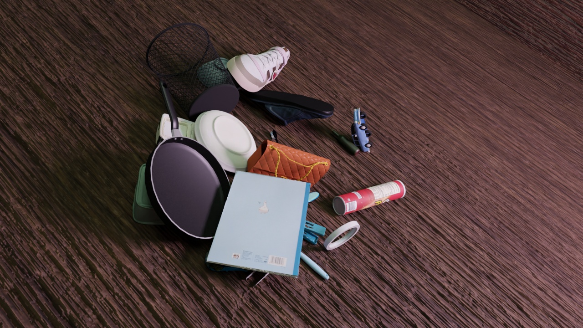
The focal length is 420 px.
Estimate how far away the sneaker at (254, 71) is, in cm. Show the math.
Edge pixels: (227, 68), (290, 53)
Physical size across the line of sight ≈ 19.0 cm
Size in pixels = √((290 - 227)² + (68 - 53)²) = 65 px
Depth = focal length · physical size / size in pixels = 420 · 19.0 / 65 = 122.8 cm
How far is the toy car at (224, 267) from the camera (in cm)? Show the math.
Edge pixels: (206, 254), (249, 271)
Physical size across the line of sight ≈ 9.4 cm
Size in pixels = √((249 - 206)² + (271 - 254)²) = 46 px
Depth = focal length · physical size / size in pixels = 420 · 9.4 / 46 = 85.8 cm
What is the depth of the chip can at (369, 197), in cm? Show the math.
Edge pixels: (333, 207), (405, 187)
Physical size across the line of sight ≈ 19.7 cm
Size in pixels = √((405 - 333)² + (207 - 187)²) = 75 px
Depth = focal length · physical size / size in pixels = 420 · 19.7 / 75 = 110.3 cm
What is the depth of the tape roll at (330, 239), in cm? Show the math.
Edge pixels: (324, 247), (358, 223)
Physical size across the line of sight ≈ 9.5 cm
Size in pixels = √((358 - 324)² + (247 - 223)²) = 42 px
Depth = focal length · physical size / size in pixels = 420 · 9.5 / 42 = 95.0 cm
